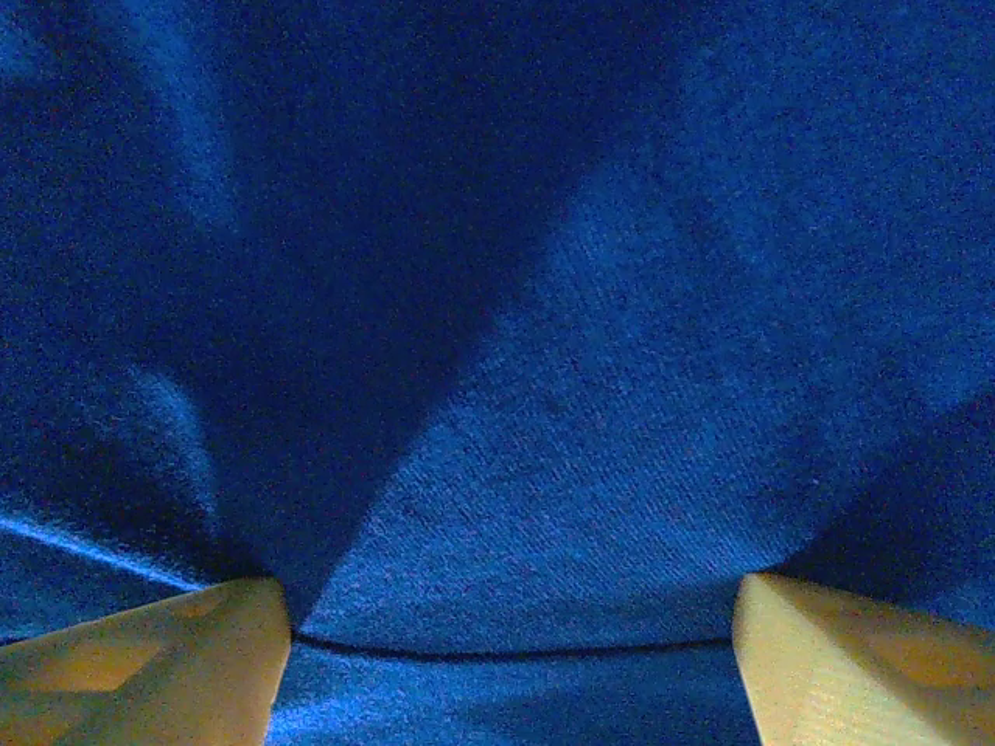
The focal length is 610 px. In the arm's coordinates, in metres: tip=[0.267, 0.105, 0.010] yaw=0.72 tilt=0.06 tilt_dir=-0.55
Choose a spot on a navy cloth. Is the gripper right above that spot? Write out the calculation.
Navy cloth: pixel (499, 325)
Spot straight below the gripper: (508, 605)
Error right in the image ~ -0.001 m
Error up in the image ~ 0.049 m
Image right, in the arm's axes = (cos(yaw), sin(yaw)) = (cos(0.72), sin(0.72)) = (0.752, 0.659)
Image up, in the arm's axes = (-sin(yaw), cos(yaw)) = (-0.659, 0.752)
Move = error right * image right + error up * image up = -0.001 * (0.752, 0.659) + 0.049 * (-0.659, 0.752) = (-0.033, 0.036) m
Goal = tip + move = (0.267, 0.105) + (-0.033, 0.036) = (0.234, 0.141) m
Distance to move = sqrt((-0.033)**2 + 0.036**2) = 0.049 m
Lined up (within 0.02 m)? 0.049 >= 0.02, so no
